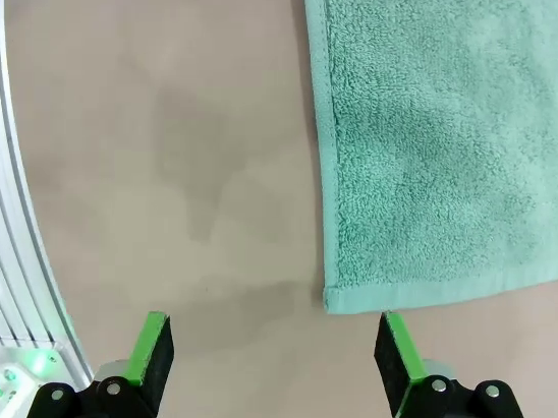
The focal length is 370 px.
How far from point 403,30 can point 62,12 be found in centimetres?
15.3

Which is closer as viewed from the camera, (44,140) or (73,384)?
(44,140)

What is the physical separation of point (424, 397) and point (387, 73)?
0.422 feet

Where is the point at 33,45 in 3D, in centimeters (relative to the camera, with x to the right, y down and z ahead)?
(-11.3, -7.8, 13.1)

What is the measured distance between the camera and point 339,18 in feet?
0.46

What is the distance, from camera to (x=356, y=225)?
173 millimetres

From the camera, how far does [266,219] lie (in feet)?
0.56

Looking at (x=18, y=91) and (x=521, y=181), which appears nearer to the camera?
(x=18, y=91)

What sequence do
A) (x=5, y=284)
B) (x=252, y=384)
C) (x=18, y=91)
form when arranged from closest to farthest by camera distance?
(x=18, y=91)
(x=252, y=384)
(x=5, y=284)

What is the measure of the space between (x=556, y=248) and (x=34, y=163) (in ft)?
1.01

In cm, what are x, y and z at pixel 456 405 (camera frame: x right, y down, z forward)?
(5.1, 5.5, 8.5)

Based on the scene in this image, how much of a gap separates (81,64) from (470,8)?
18.2 centimetres

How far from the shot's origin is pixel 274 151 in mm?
159

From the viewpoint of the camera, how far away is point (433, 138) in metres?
0.16

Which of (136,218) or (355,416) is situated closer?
(136,218)

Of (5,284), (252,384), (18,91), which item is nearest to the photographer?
(18,91)

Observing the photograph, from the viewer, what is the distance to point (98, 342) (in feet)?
0.61

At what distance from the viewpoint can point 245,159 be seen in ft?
0.52

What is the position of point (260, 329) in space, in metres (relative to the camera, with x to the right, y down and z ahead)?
(-0.010, 0.065, 0.191)

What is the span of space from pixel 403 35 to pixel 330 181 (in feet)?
0.25

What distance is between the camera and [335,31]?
0.14 meters

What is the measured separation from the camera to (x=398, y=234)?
176 millimetres

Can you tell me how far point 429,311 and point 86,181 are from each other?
19.7cm
